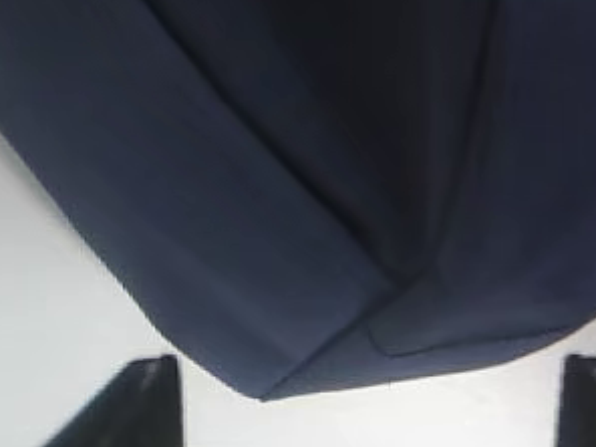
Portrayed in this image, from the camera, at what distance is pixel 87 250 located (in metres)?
0.30

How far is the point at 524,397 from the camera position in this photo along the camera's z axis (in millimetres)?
337

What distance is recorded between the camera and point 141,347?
0.31 metres

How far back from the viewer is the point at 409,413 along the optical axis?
32.9 centimetres

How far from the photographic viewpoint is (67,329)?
0.30 metres

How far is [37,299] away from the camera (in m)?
0.30

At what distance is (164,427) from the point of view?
11.0cm
